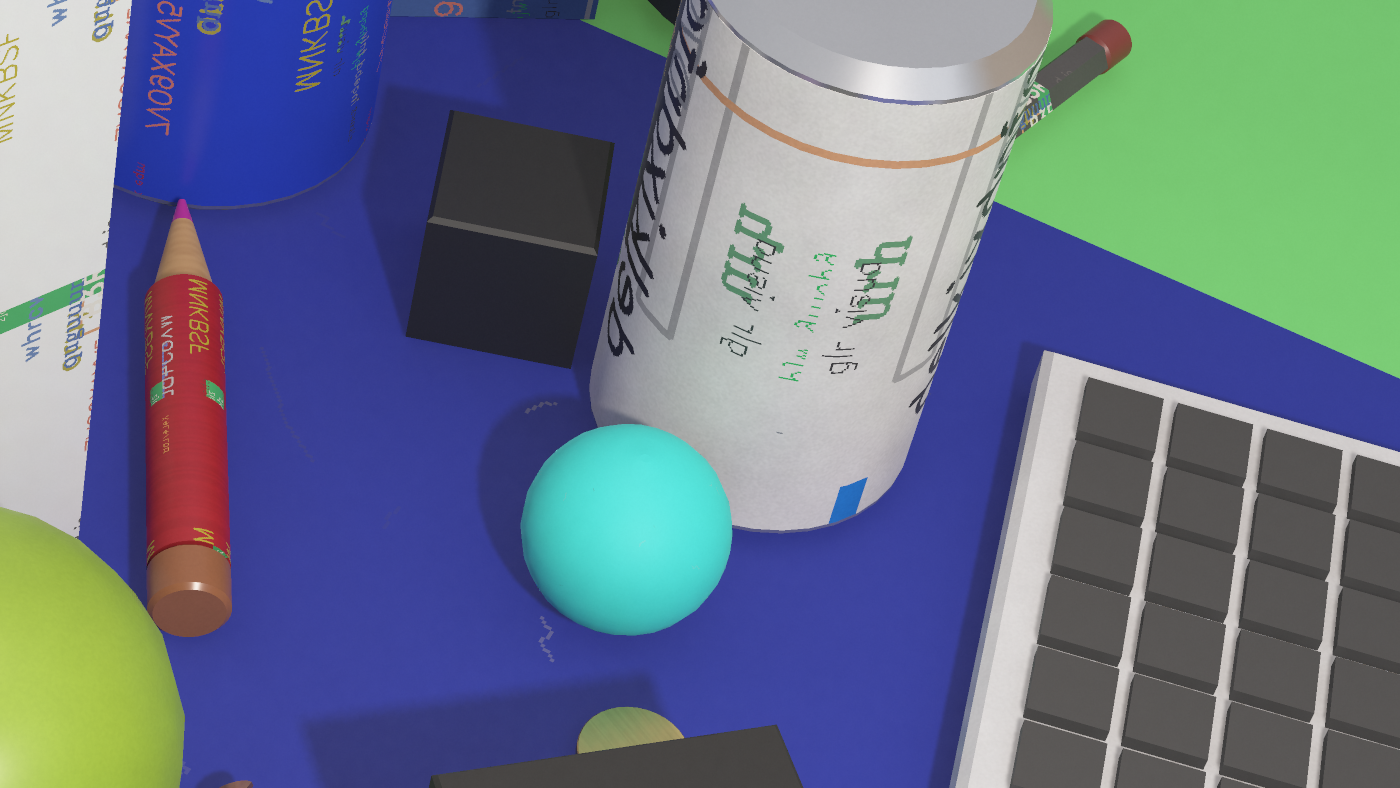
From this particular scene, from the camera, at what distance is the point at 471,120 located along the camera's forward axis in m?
0.713

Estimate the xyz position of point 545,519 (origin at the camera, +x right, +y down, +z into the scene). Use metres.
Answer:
(-0.029, 0.023, 0.650)

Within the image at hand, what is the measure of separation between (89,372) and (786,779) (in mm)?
144

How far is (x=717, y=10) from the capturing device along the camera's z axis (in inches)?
24.37

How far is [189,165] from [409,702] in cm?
13.2

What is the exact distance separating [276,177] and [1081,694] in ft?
0.651

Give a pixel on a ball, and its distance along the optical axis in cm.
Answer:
[626,529], 64.3 cm

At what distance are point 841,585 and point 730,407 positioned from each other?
4.7 centimetres

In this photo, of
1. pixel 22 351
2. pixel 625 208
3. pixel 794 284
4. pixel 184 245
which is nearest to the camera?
pixel 22 351

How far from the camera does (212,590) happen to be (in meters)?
0.641

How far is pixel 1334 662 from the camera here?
26.74 inches

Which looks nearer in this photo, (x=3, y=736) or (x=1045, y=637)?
(x=3, y=736)

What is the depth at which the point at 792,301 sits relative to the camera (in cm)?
64.6

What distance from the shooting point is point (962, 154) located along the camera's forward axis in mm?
627

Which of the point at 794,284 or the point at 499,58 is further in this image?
the point at 499,58

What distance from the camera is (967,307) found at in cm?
75.4

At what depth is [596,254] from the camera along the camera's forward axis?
69.4 cm

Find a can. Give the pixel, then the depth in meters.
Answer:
[809,236], 0.634 meters

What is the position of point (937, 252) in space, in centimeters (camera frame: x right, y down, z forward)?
(4.4, -2.6, 64.6)
